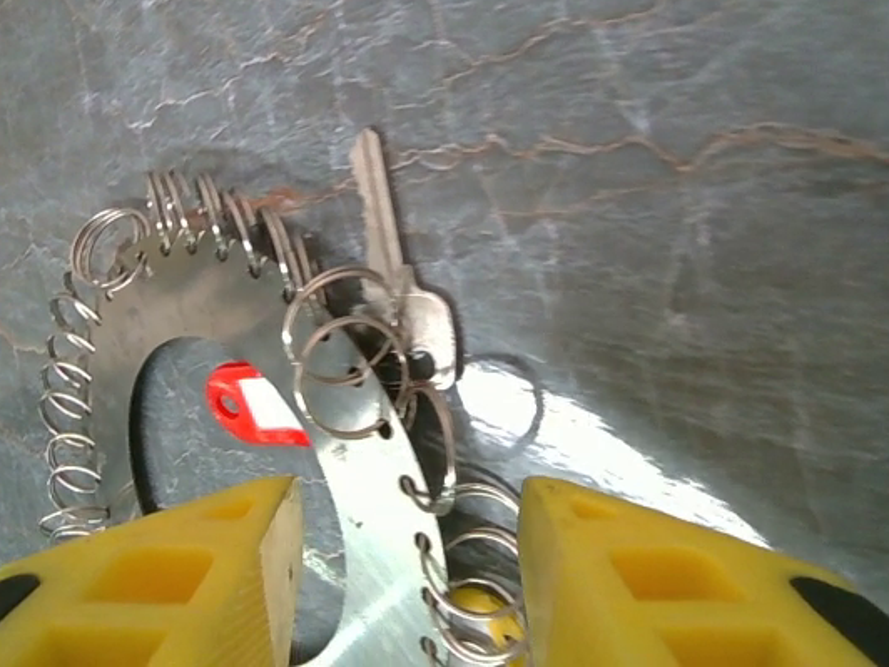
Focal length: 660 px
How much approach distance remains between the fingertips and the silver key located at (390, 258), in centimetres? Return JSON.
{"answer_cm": 5.0}
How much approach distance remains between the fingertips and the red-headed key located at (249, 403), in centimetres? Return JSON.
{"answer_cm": 5.6}
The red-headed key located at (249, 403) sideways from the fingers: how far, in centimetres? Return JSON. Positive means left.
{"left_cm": 3.8}
